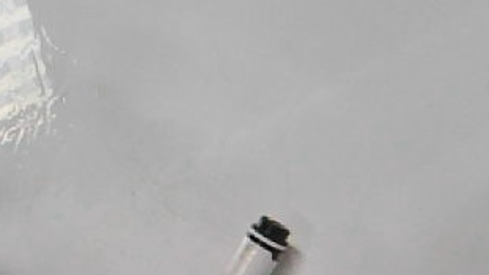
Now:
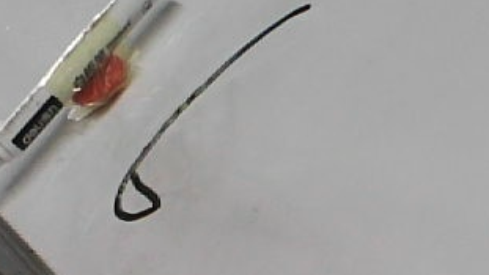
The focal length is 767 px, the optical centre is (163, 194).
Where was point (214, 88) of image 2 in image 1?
out of view
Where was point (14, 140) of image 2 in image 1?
out of view
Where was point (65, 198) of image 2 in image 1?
out of view
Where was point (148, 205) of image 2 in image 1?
out of view
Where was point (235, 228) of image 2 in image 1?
out of view
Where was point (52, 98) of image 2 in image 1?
out of view
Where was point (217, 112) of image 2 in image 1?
out of view
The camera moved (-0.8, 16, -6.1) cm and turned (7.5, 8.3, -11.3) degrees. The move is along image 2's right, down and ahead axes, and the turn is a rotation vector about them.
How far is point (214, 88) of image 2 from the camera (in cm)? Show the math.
Same point in image 1: out of view, so can't triangulate
Estimated depth ≈ 32.6 cm
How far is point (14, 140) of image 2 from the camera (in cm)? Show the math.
Same point in image 1: out of view, so can't triangulate
Estimated depth ≈ 35.9 cm
